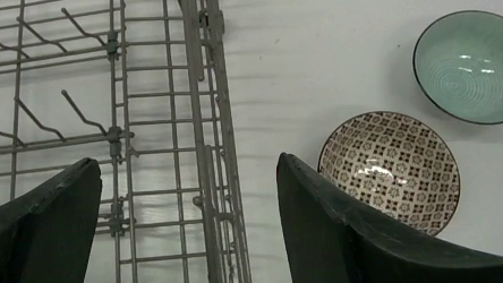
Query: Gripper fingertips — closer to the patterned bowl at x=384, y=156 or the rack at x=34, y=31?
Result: the patterned bowl
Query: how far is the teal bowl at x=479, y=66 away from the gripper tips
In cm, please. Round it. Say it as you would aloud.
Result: forty centimetres
